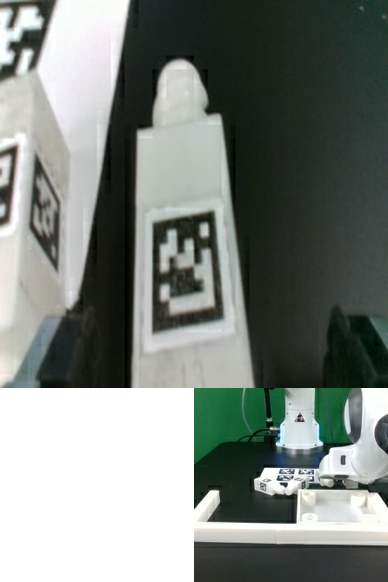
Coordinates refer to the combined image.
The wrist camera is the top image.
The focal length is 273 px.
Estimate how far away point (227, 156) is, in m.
0.13
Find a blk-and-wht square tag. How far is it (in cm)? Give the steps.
Pixel: (187, 269)
Opposite edges: (153, 273), (218, 269)
Size in the image = √((218 − 153)² + (273 − 269)²) = 65 px
True size ≈ 1.9 cm
Depth = focal length × true size ÷ size in the image = 273 × 1.9 ÷ 65 = 8.0 cm
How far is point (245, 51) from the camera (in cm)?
15.2
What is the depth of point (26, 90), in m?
0.11
